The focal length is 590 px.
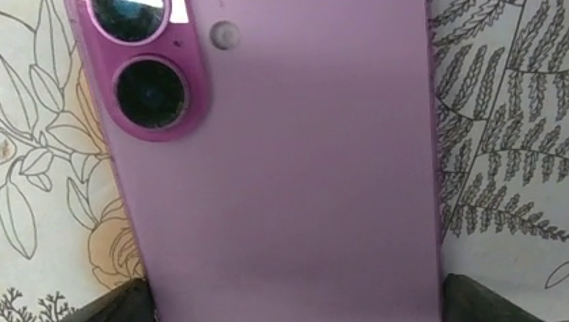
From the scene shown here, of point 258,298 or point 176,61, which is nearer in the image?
point 176,61

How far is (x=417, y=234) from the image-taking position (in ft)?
0.448

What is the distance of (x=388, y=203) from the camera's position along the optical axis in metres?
0.135

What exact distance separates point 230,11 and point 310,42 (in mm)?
17

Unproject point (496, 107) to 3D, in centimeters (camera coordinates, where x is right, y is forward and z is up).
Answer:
(4.8, 13.2, 1.2)

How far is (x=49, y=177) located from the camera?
139mm

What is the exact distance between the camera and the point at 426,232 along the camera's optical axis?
0.136m

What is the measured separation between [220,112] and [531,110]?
7.0cm

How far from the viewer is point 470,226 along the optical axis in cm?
14.2

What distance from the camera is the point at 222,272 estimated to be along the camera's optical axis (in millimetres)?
139

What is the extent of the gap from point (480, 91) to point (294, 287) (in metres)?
0.063

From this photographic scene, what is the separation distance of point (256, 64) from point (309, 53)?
0.011m

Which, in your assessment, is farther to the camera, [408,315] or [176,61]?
[408,315]

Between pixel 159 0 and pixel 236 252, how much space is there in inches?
2.27

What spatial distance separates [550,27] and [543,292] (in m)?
0.068

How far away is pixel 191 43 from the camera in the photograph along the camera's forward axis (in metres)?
0.119

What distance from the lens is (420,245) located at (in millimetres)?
137

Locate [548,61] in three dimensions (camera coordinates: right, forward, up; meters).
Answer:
(0.058, 0.128, 0.022)

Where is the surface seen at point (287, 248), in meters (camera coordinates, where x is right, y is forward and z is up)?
(0.001, 0.137, -0.021)

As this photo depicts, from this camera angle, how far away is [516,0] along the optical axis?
0.407ft
